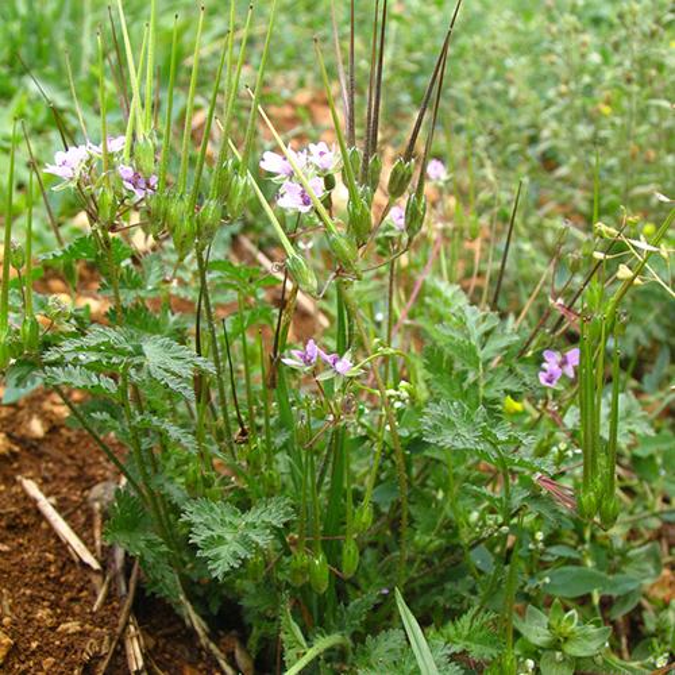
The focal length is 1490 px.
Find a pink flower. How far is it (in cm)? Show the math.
Position in the image: (281, 164)
Opposite edges: (261, 165), (305, 161)
Apparent size = √((305 - 261)² + (165 - 161)²) = 44 px
Actual size ≈ 1.4 cm
Depth = focal length × actual size / apparent size = 1490 × 1.4 / 44 = 47.4 cm
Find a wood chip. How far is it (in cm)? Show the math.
Position in the image: (60, 524)
Opposite edges: (19, 475), (99, 571)
Apparent size = √((99 - 19)² + (571 - 475)²) = 125 px
Actual size ≈ 4.7 cm
Depth = focal length × actual size / apparent size = 1490 × 4.7 / 125 = 56.0 cm
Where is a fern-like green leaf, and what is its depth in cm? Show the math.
Position in the image: (234, 531)
Opposite edges: (191, 540), (292, 516)
Apparent size = √((292 - 191)² + (540 - 516)²) = 104 px
Actual size ≈ 3.2 cm
Depth = focal length × actual size / apparent size = 1490 × 3.2 / 104 = 45.8 cm
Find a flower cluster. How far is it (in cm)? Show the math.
Position in the image: (92, 153)
Opposite edges: (54, 157), (157, 178)
Apparent size = √((157 - 54)² + (178 - 157)²) = 105 px
Actual size ≈ 3.3 cm
Depth = focal length × actual size / apparent size = 1490 × 3.3 / 105 = 46.8 cm
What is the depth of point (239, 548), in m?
0.455
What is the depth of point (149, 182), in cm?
45.9
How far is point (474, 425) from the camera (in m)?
0.472
